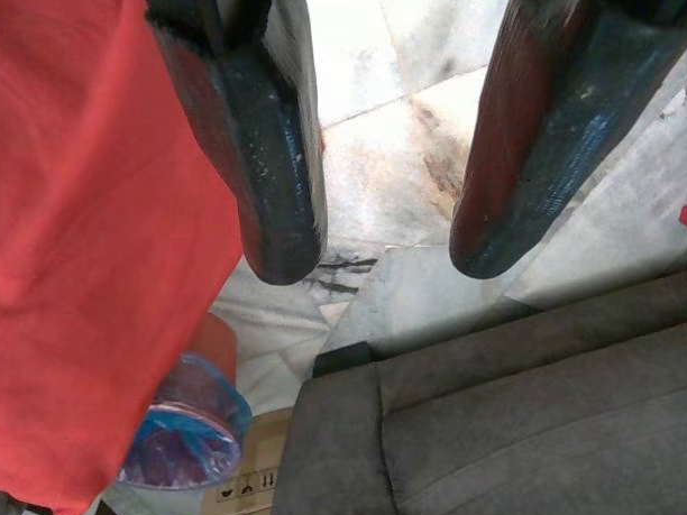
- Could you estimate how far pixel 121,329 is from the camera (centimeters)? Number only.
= 38.1
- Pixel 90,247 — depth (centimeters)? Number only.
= 35.0
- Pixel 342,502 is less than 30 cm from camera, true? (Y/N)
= N
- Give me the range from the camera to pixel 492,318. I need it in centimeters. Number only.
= 97.8
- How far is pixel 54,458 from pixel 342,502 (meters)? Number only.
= 0.500
